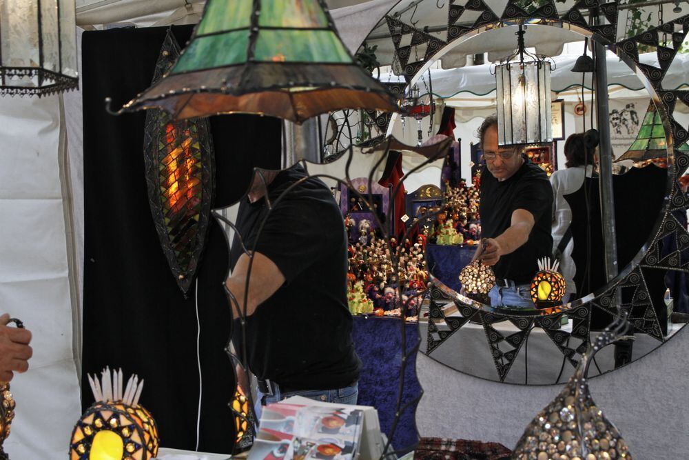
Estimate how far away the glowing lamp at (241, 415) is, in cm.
440.0
